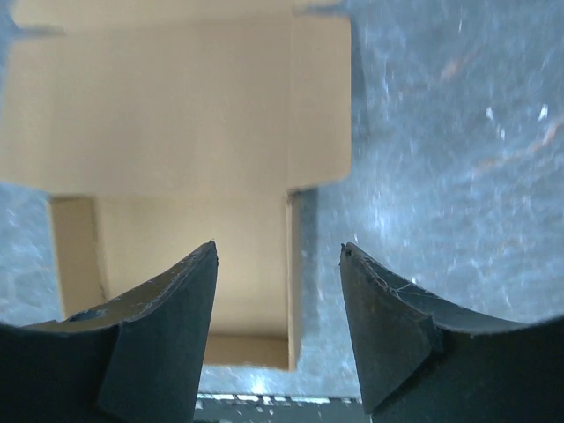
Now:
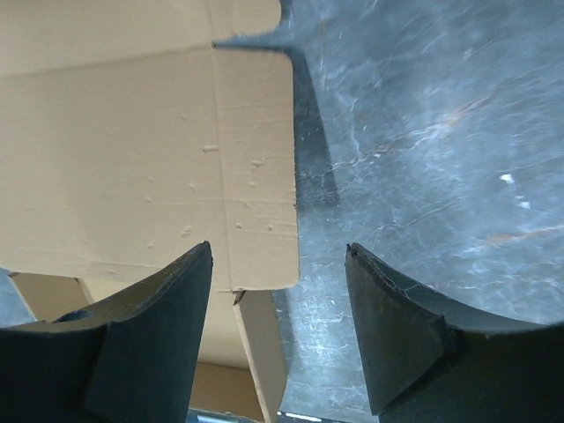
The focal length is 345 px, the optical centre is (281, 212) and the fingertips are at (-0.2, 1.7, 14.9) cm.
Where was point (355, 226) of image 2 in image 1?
[381, 156]
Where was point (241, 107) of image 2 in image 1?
[308, 61]
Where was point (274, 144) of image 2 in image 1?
[333, 88]
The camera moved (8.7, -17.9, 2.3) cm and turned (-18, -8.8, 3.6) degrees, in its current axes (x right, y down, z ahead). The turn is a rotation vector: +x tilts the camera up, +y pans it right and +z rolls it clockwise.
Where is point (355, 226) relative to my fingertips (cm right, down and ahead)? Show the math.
Same point in image 1: (381, 156)
Lens distortion: small
With the camera's turn undone = (381, 156) rotated by (18, 8.8, -3.6) degrees = (450, 17)
Parallax in y = 17 - 226 = -209 px
Pixels from centre = 17 - 212 = -195 px
Depth = (focal length × move down - pixels from centre × move ahead) / parallax = (345 × (-17.9) - (-195) × 2.3) / (-209) = (-6175.5 - (-448.5)) / (-209) = -5727 / (-209) = 27.4 cm
Right of the camera = (x - centre x) × depth / focal length = (355 - 281) × 27.4 / 345 = 5.9 cm
Down from the camera = (y - centre y) × depth / focal length = (226 - 212) × 27.4 / 345 = 1.1 cm
From the fingertips = (right, down, depth) - fingertips = (5.9, 1.1, 27.4) - (-0.2, 1.7, 14.9) = (6.1, -0.6, 12.5) cm
Between the fingers? no
